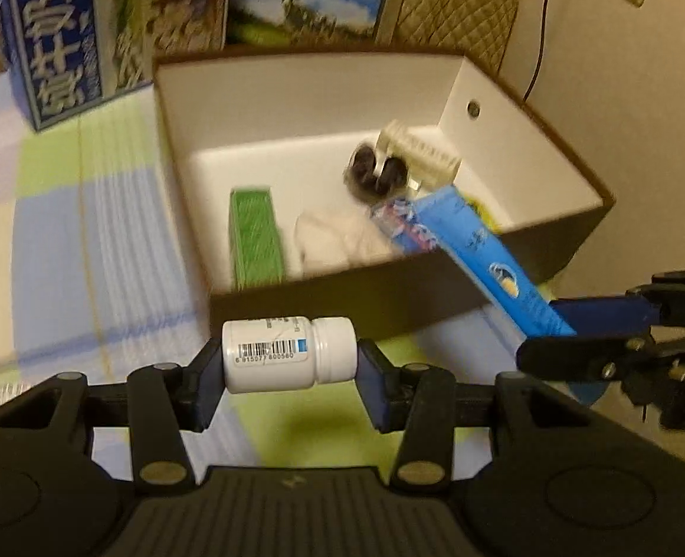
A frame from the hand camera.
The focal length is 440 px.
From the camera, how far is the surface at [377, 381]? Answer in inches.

4.9

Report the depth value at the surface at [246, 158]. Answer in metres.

0.423

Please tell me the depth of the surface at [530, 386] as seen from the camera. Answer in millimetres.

96

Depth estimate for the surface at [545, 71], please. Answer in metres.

0.769

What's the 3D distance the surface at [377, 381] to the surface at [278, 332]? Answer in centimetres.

4.2

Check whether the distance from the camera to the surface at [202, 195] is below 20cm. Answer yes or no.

no

